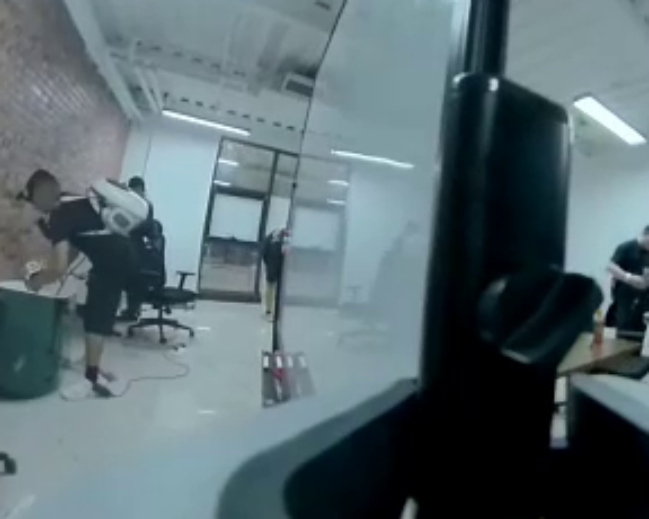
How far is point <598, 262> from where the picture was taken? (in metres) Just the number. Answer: 2.78
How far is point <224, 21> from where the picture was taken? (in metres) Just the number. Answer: 2.55
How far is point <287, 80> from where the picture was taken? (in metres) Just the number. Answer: 2.95
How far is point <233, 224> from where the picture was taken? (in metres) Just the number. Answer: 4.89
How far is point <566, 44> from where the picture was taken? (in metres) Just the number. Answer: 1.65
